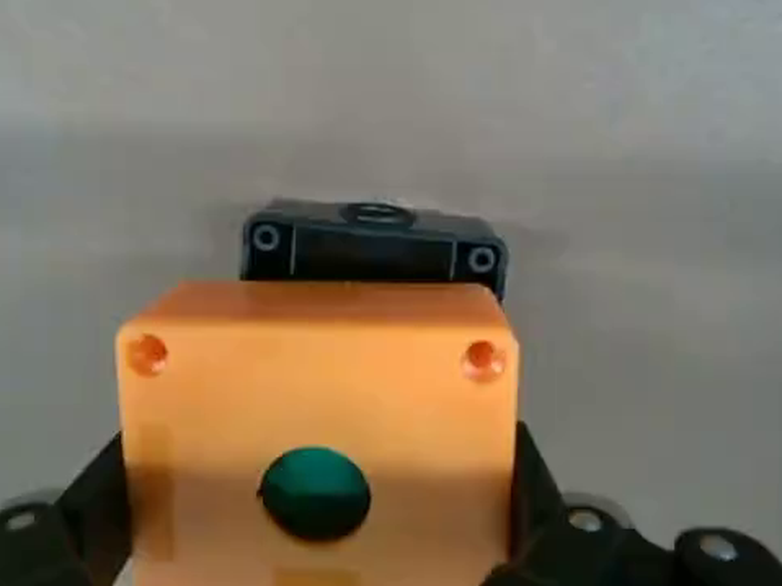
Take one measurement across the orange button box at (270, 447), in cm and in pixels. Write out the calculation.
Actual size ≈ 7.4 cm
Edges: (123, 447), (513, 447)
Size in the image = 513 − 123 = 390 px
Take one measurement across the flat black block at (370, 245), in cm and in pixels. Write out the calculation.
Actual size ≈ 6.9 cm
Edges: (242, 235), (507, 257)
Size in the image = √((507 − 242)² + (257 − 235)²) = 266 px
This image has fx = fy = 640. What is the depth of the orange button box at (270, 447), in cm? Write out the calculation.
Distance from the camera = focal length × actual size / size in the image = 640 × 7.4 / 390 = 12.1 cm
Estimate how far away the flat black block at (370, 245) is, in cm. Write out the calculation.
Distance from the camera = focal length × actual size / size in the image = 640 × 6.9 / 266 = 16.6 cm
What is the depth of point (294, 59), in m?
0.19
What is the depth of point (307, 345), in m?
0.12
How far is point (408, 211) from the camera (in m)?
0.19
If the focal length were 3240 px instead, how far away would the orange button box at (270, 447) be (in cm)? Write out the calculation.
Distance from the camera = focal length × actual size / size in the image = 3240 × 7.4 / 390 = 61.5 cm
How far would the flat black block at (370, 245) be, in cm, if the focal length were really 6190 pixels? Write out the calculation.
Distance from the camera = focal length × actual size / size in the image = 6190 × 6.9 / 266 = 160.6 cm
